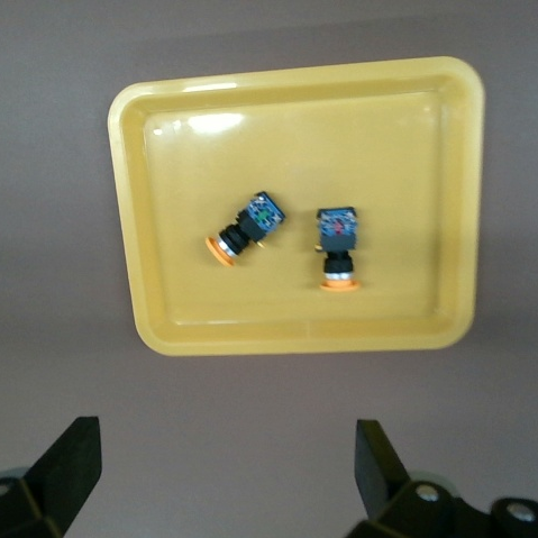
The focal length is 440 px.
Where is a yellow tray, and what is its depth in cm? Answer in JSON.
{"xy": [379, 137], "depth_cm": 40.6}
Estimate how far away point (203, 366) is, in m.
0.478
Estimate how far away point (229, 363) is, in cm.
47.4
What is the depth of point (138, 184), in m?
0.422
